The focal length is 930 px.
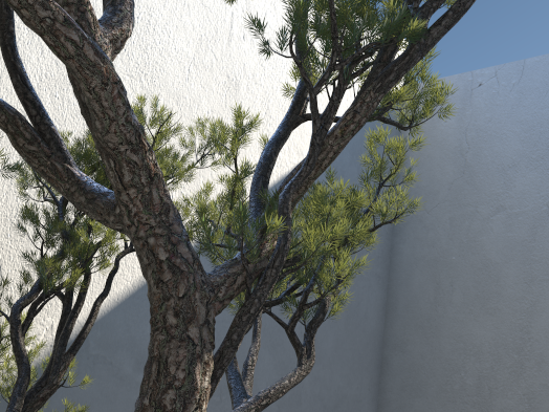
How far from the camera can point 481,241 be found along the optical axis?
4.61 meters

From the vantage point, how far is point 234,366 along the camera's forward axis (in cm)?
210

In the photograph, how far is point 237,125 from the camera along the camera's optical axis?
245 cm

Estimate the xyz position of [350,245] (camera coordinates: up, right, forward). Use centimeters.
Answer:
(-10, 19, 232)

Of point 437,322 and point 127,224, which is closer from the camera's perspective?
point 127,224

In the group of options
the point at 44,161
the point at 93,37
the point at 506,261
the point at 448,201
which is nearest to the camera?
the point at 93,37

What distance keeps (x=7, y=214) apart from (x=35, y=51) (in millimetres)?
622

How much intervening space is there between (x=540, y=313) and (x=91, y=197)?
2992 mm

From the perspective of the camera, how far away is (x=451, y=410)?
449cm

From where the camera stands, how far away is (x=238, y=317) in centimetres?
171

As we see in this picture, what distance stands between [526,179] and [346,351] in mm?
1189

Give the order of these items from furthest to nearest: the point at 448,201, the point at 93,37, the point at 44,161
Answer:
the point at 448,201
the point at 44,161
the point at 93,37

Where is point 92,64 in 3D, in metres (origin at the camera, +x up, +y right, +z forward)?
(0.23, -0.29, 1.53)

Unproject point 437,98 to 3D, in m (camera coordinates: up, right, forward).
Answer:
(0.25, 0.38, 2.28)

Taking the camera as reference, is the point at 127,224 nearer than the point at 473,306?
Yes

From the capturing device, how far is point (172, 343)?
161 cm

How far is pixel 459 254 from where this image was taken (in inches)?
184

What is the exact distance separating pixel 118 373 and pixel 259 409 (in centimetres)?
186

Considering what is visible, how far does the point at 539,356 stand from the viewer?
425cm

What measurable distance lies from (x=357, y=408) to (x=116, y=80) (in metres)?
3.42

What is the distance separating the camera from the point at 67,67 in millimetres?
1544

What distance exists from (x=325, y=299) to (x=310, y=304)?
0.11 m

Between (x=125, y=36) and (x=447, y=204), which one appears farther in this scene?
(x=447, y=204)
